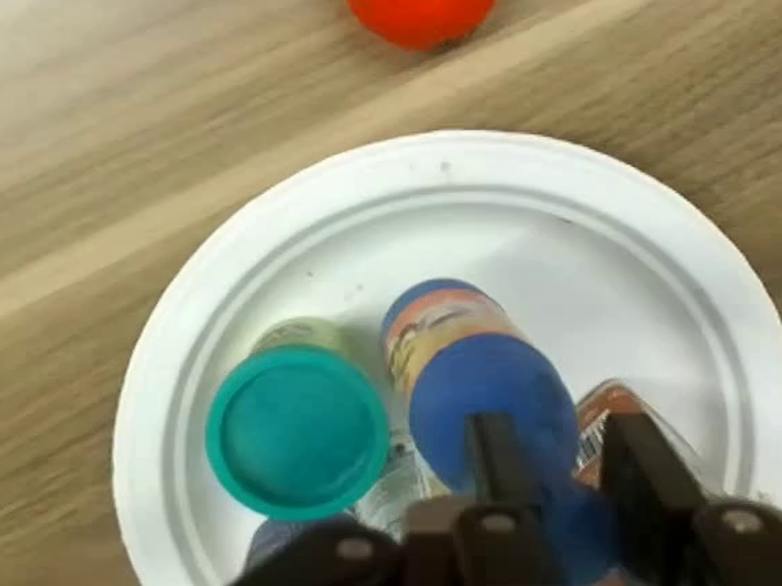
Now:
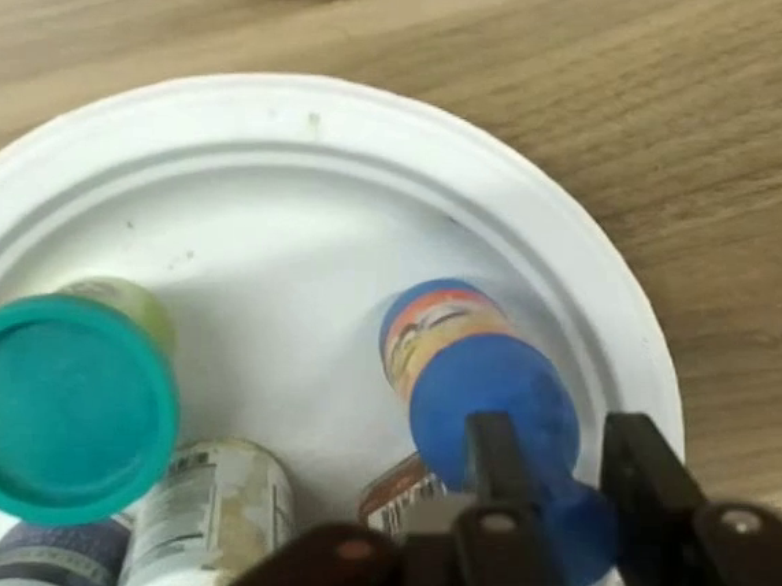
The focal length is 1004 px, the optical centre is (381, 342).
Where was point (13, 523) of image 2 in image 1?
[259, 527]
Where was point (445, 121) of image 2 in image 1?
[547, 144]
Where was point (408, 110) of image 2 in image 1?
[517, 142]
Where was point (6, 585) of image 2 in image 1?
hidden
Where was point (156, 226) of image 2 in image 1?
[330, 270]
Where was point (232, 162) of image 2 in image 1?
[384, 210]
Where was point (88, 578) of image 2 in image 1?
hidden
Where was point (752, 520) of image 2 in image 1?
on the gripper
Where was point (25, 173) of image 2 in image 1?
[229, 251]
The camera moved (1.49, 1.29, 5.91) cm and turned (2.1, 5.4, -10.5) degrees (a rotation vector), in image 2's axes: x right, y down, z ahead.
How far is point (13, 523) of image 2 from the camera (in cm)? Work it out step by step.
Match in image 1: (259, 527)
Lens distortion: small
With the camera's turn undone = (259, 527) rotated by (-2.1, -5.4, 10.5) degrees = (125, 534)
Disparity in x = 125 − 13 = 112 px
Pixels from centre = 125 − 381 = -256 px
Depth = (focal length × move right − pixels from centre × move ahead) ÷ disparity = (1004 × 1.49 − (-256) × 5.91) ÷ 112 = (1495.96 − (-1512.96)) ÷ 112 = 3008.92 ÷ 112 = 26.9 cm
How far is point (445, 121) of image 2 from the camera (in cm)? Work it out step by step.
Match in image 1: (547, 144)
Lens distortion: small
With the camera's turn undone = (547, 144) rotated by (-2.1, -5.4, 10.5) degrees = (480, 208)
Disparity in y = 208 − 121 = 87 px
Pixels from centre = 208 − 342 = -134 px
Depth = (focal length × move down − pixels from centre × move ahead) ÷ disparity = (1004 × 1.29 − (-134) × 5.91) ÷ 87 = (1295.16 − (-791.94)) ÷ 87 = 2087.1 ÷ 87 = 24.0 cm
